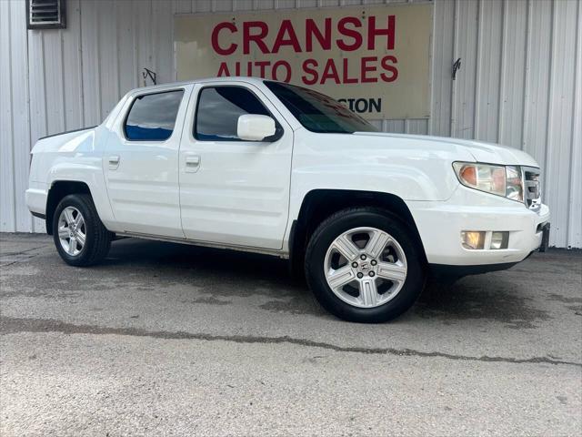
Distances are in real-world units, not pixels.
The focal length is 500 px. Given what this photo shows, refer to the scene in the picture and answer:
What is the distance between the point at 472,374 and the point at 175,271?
3570mm

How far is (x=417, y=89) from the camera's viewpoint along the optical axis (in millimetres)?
7301

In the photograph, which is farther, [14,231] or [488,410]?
[14,231]

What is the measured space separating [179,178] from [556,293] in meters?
3.77

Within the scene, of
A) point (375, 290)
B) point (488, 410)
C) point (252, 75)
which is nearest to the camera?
point (488, 410)

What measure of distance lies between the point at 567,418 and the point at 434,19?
6.11m

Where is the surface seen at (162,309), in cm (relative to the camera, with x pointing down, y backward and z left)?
(78, -425, 110)

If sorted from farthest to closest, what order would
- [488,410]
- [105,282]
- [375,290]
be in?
1. [105,282]
2. [375,290]
3. [488,410]

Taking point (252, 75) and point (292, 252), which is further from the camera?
point (252, 75)

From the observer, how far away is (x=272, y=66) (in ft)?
25.2

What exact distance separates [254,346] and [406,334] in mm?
1125

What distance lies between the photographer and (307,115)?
4.26 m

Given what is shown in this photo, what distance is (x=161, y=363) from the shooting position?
317cm

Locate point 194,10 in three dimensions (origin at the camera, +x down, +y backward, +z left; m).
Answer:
(-3.33, -7.95, 1.55)

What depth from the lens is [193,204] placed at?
14.8 ft

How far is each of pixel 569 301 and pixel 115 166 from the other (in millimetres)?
4537

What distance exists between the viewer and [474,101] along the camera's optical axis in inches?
283

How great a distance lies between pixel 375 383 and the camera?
2900 millimetres

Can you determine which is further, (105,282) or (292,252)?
(105,282)

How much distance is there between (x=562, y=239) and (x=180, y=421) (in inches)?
250

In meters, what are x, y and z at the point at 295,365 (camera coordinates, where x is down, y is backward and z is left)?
(0.93, -3.14, -0.03)

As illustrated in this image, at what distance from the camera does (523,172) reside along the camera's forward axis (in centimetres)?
370

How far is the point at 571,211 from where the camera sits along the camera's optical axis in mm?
6957
